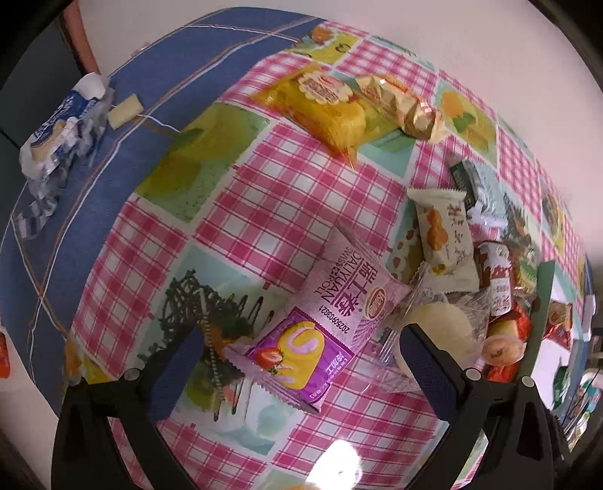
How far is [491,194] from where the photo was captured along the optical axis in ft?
0.52

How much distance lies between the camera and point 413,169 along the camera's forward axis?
182 mm

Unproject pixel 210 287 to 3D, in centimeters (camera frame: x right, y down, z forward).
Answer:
(-5.8, 1.9, 14.1)

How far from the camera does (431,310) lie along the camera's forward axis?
122 millimetres

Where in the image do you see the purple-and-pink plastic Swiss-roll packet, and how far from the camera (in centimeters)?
(324, 328), 10.9 centimeters

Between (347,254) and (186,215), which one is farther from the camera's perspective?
(186,215)

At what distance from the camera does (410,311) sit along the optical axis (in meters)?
0.13

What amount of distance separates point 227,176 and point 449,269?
0.18 metres

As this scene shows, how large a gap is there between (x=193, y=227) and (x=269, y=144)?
8.9 cm

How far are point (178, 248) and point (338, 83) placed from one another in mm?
165

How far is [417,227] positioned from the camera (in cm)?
16.9

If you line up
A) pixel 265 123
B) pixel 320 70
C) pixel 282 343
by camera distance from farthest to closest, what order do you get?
pixel 265 123
pixel 320 70
pixel 282 343

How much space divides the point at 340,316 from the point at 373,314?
1.9 centimetres

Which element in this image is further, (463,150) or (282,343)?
(463,150)

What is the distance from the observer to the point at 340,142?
15.3 cm

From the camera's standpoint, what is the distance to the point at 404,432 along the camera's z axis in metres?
0.13

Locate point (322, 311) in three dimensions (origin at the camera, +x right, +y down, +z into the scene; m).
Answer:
(0.011, 0.026, 0.112)

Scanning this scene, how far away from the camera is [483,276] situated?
152 mm
